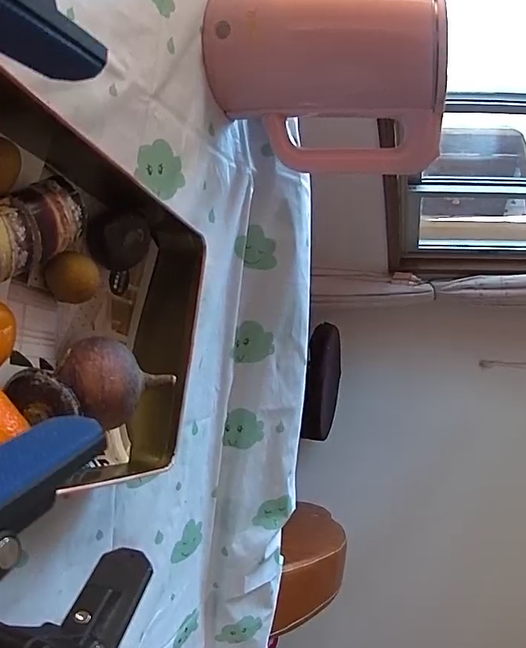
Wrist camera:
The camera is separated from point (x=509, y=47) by 104 cm.
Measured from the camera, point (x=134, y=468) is 24 cm away.
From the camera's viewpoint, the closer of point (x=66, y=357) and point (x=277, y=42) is point (x=66, y=357).
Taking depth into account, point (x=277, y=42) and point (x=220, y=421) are 36 cm apart.
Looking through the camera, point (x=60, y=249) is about 18 cm away.
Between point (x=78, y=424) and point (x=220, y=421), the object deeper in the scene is point (x=220, y=421).
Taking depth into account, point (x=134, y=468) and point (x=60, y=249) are 13 cm apart.
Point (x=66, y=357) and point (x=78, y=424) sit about 12 cm from each other.
